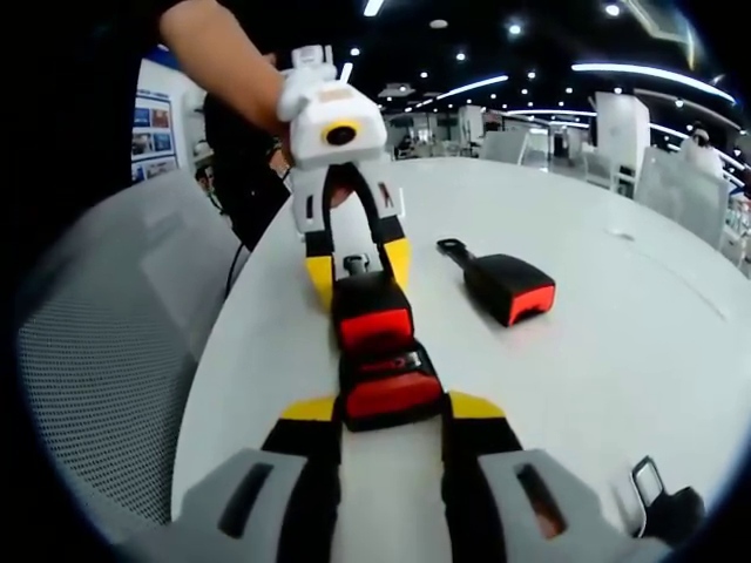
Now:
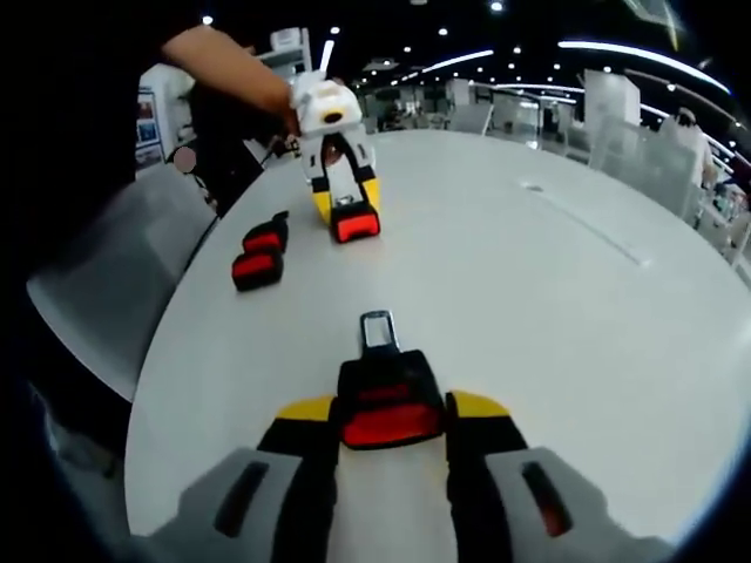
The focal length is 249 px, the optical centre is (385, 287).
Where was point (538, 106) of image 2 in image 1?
[547, 131]
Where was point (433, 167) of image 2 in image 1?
[511, 203]
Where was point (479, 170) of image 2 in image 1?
[560, 210]
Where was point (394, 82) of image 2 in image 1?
[409, 109]
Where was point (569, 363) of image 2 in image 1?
out of view
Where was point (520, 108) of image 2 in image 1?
[530, 134]
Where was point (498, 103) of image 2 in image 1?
[510, 130]
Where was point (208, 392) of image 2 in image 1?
out of view
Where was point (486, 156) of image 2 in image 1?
[548, 191]
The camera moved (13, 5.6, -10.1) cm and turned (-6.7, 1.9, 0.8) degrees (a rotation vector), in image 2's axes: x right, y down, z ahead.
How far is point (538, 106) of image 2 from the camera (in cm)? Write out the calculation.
Same point in image 1: (547, 131)
Lens distortion: too large to triangulate
Depth by eye ≈ 386.4 cm
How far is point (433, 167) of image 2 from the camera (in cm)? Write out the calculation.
Same point in image 1: (511, 203)
Lens distortion: too large to triangulate
Depth by eye ≈ 53.1 cm
